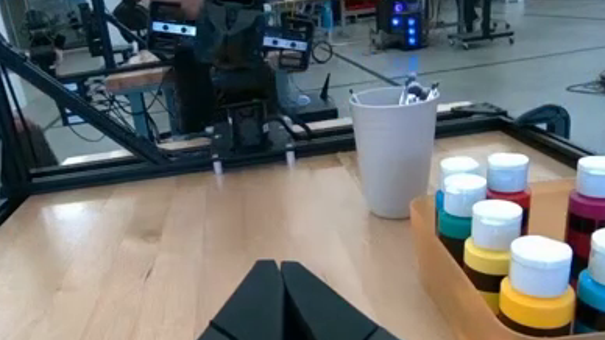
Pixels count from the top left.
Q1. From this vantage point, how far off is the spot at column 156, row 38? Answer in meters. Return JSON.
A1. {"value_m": 0.558}

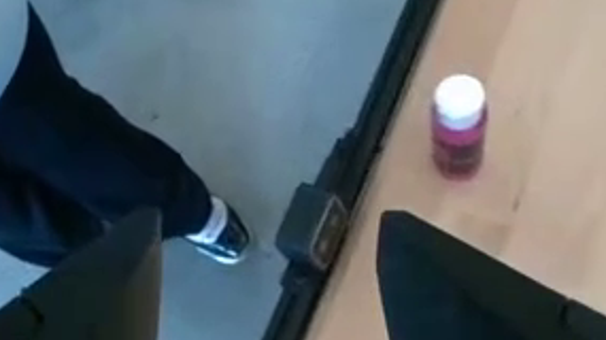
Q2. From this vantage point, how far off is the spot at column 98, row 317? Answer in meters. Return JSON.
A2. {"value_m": 0.069}

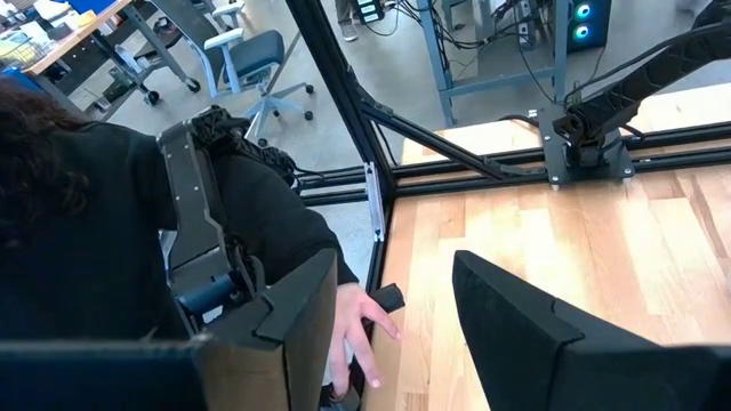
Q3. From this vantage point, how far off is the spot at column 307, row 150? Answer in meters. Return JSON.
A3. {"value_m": 2.523}

